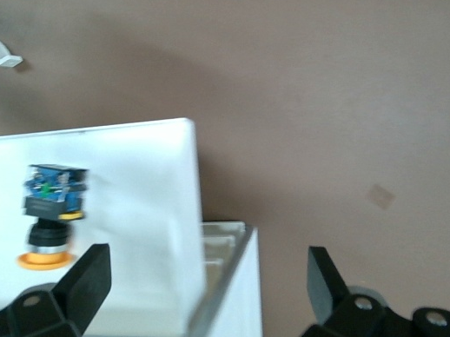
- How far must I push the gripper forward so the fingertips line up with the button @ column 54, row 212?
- Around 3.6 in forward.
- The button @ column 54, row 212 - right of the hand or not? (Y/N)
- N.
